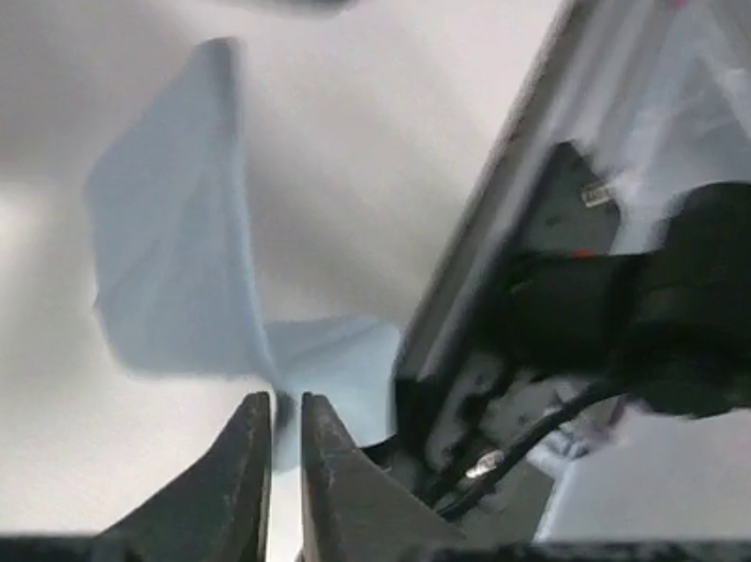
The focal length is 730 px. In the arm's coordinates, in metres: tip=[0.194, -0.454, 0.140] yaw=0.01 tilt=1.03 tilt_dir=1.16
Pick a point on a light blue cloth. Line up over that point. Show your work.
Light blue cloth: pixel (176, 304)
Spot straight below the gripper: (79, 371)
Error right in the picture: about 0.002 m
Error up in the picture: about 0.021 m
Picture right, in the arm's axes = (cos(yaw), sin(yaw)) = (cos(0.01), sin(0.01)) = (1.000, 0.010)
Picture up, in the arm's axes = (-sin(yaw), cos(yaw)) = (-0.010, 1.000)
Move = error right * picture right + error up * picture up = 0.002 * (1.000, 0.010) + 0.021 * (-0.010, 1.000) = (0.002, 0.021) m
Target = tip + move = (0.194, -0.454) + (0.002, 0.021) = (0.196, -0.433) m
Distance to move = sqrt(0.002^2 + 0.021^2) = 0.021 m
Lined up to begin with (within 0.02 m)? 0.021 >= 0.02, so no
